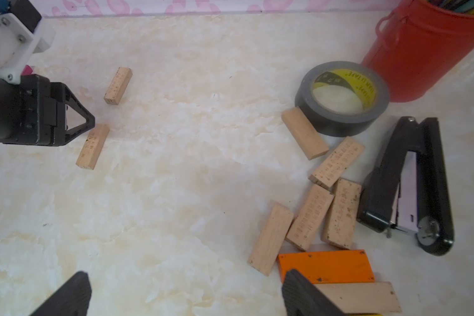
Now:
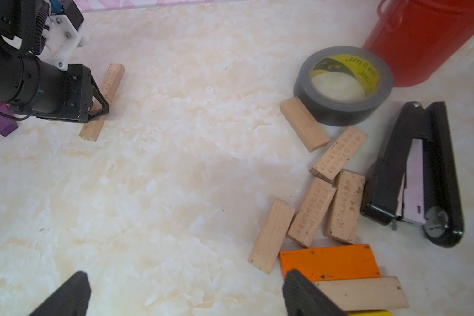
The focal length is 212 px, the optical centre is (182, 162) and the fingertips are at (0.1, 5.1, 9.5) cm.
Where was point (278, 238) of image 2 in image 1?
[276, 241]
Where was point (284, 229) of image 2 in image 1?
[283, 233]
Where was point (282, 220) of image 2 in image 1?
[281, 224]
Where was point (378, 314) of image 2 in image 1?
out of view
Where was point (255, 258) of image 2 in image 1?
[254, 259]
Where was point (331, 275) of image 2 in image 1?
[327, 278]
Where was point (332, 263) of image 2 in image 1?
[328, 267]
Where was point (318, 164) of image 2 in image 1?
[317, 172]
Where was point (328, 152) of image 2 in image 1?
[326, 161]
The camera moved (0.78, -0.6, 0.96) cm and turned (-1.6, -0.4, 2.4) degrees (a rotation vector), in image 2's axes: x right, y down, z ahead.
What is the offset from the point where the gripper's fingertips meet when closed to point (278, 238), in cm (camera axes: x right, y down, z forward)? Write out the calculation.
In image 1: (276, 241)
Lens distortion: small
With the camera's turn undone = (276, 241) rotated by (1.6, 0.4, -2.4) degrees = (280, 231)
Shift in y = 231 − 238 = -7 px, too small to triangulate
Depth ≈ 23.8 cm
Right of the camera ≈ 10.8 cm
Down from the camera ≈ 8.0 cm
Offset = (right, down, depth) − fingertips = (10.8, 8.0, 23.8) − (0.1, 5.1, 9.5) = (10.7, 2.9, 14.3) cm
Would the fingertips close on that exact spot? no
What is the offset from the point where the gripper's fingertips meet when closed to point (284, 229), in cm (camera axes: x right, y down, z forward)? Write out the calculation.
In image 1: (283, 233)
Lens distortion: small
With the camera's turn undone = (283, 233) rotated by (1.6, 0.4, -2.4) degrees = (287, 222)
Shift in y = 222 − 229 = -7 px, too small to triangulate
Depth ≈ 24.0 cm
Right of the camera ≈ 11.7 cm
Down from the camera ≈ 7.1 cm
Offset = (right, down, depth) − fingertips = (11.7, 7.1, 24.0) − (0.1, 5.1, 9.5) = (11.6, 2.0, 14.5) cm
Would the fingertips close on that exact spot? no
